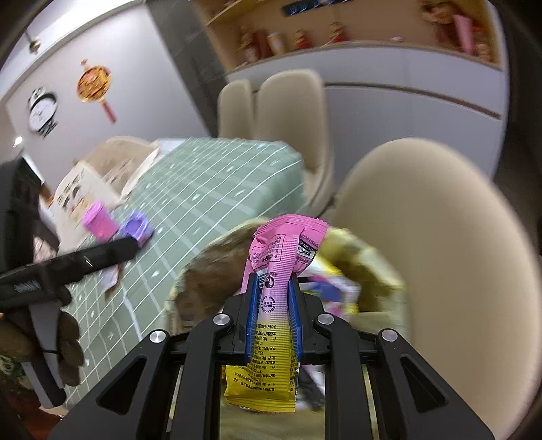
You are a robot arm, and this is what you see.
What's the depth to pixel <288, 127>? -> 81.4 centimetres.
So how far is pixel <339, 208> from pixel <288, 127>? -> 65.0 centimetres.
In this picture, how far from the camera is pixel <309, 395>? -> 13.7 centimetres.
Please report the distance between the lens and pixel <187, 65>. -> 142.7 centimetres.
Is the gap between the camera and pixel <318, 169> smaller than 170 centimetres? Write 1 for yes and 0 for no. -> 1
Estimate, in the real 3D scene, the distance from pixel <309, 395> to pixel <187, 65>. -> 228.9 centimetres.
